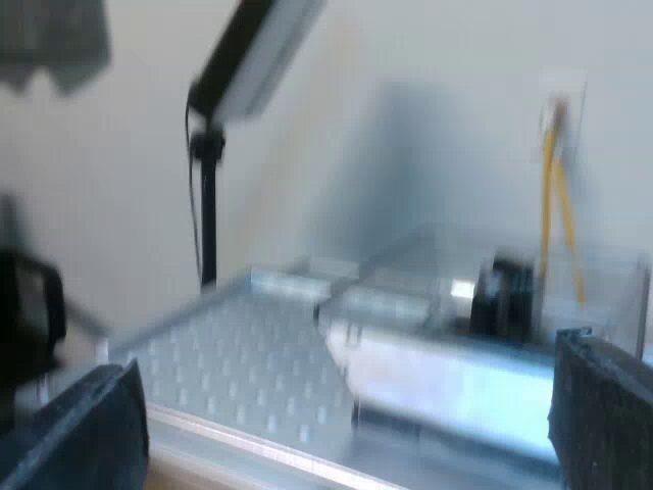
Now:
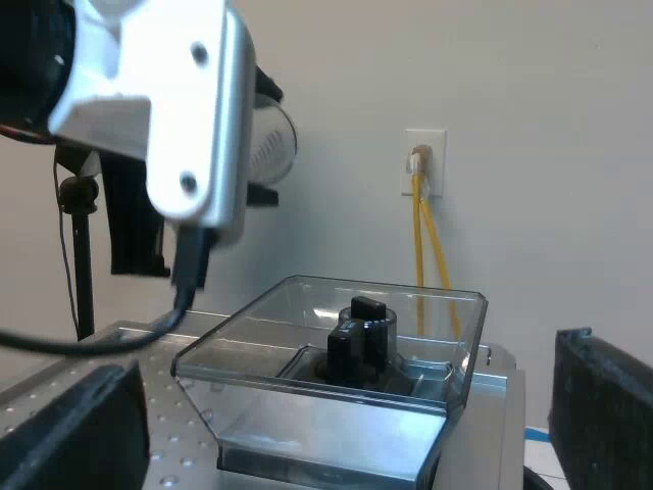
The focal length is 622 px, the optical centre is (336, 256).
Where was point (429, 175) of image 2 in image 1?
[563, 133]
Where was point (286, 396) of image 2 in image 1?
[434, 350]
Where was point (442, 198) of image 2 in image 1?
[576, 160]
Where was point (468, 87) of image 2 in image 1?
[614, 40]
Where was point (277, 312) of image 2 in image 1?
[411, 266]
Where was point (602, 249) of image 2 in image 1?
out of view
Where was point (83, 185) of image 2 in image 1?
[212, 139]
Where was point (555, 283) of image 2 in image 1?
out of view
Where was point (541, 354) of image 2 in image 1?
out of view
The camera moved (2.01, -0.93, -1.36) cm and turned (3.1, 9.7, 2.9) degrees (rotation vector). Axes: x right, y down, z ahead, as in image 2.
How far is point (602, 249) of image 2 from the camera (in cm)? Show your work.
Same point in image 1: out of view, so can't triangulate
Estimated depth ≈ 107.6 cm
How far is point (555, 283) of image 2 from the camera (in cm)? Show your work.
Same point in image 1: out of view, so can't triangulate
Estimated depth ≈ 111.2 cm
